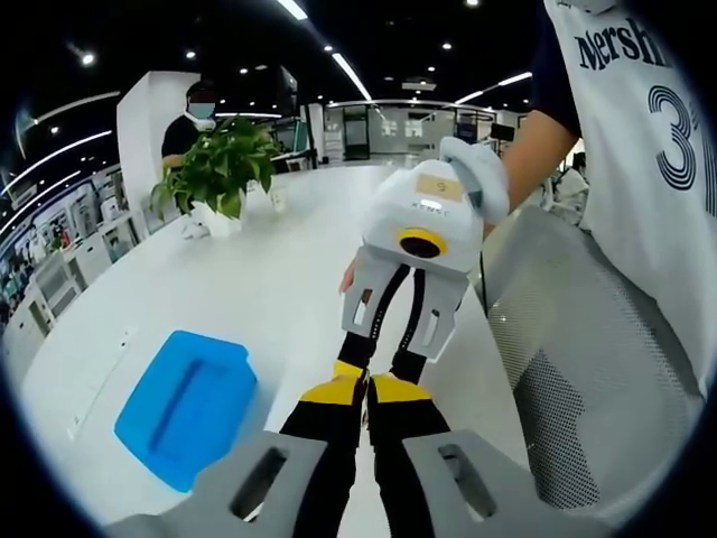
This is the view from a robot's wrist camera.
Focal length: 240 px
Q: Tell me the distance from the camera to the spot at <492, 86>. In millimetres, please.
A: 3530
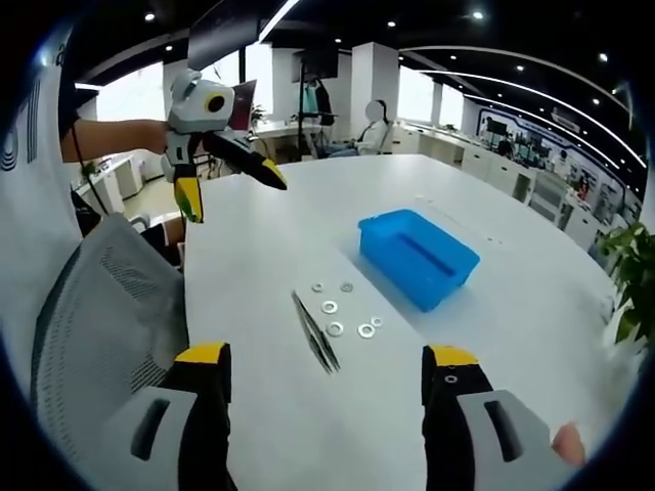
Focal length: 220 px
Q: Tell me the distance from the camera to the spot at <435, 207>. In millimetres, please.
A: 515
